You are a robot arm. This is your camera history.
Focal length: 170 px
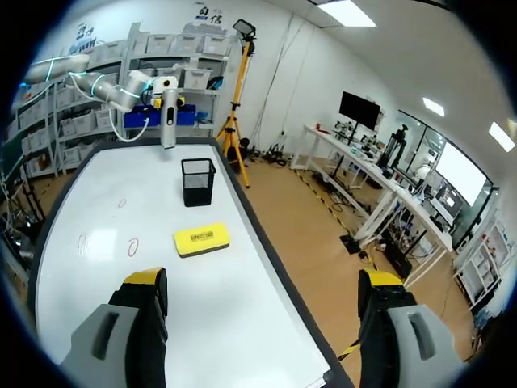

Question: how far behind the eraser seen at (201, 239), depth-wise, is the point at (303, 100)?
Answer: My estimate is 224.8 cm.

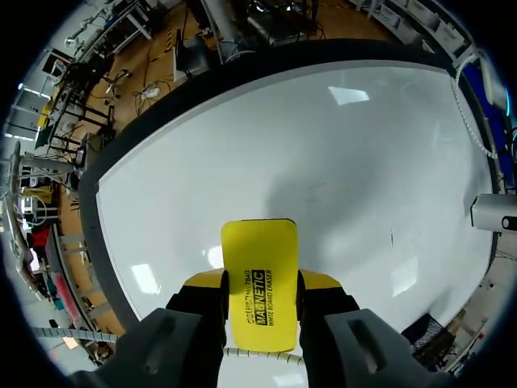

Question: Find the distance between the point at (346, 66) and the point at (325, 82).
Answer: Around 5.4 cm.

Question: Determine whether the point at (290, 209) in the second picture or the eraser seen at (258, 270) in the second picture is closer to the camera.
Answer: The eraser seen at (258, 270) in the second picture, it seems.

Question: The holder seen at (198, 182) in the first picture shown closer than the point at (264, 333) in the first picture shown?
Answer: no

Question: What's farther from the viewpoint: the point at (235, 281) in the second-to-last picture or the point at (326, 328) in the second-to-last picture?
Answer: The point at (326, 328) in the second-to-last picture is further.

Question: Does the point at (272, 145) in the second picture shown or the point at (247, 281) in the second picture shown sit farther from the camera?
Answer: the point at (272, 145) in the second picture shown

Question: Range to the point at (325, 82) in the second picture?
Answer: Around 16.9 cm.

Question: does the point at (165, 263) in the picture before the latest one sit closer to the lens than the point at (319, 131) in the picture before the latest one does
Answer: yes

